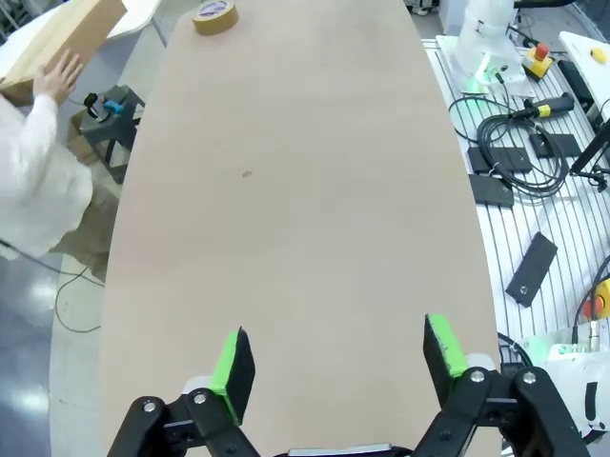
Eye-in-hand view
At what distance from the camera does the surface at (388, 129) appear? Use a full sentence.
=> The estimated depth of the surface at (388, 129) from the camera is 55.4 centimetres.
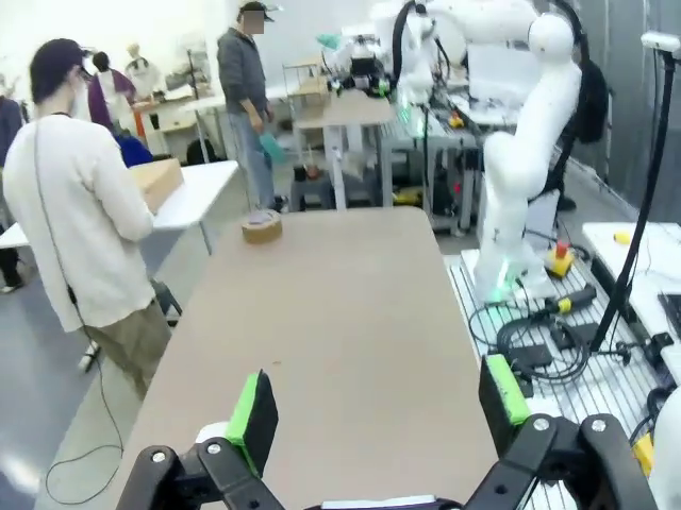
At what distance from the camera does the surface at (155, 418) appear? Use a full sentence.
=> The estimated depth of the surface at (155, 418) from the camera is 57.6 centimetres.
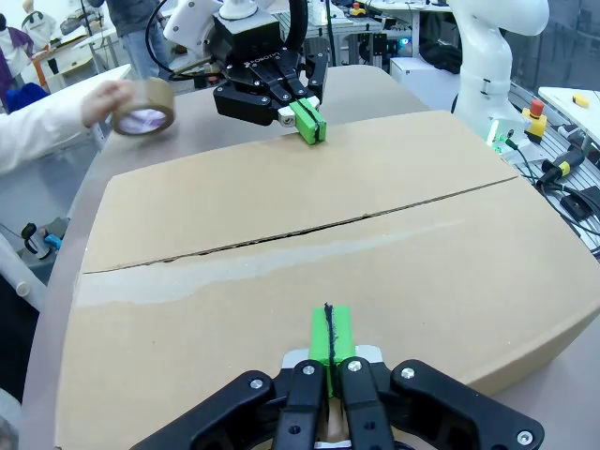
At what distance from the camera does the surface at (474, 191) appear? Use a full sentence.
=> The estimated depth of the surface at (474, 191) from the camera is 21.5 centimetres.
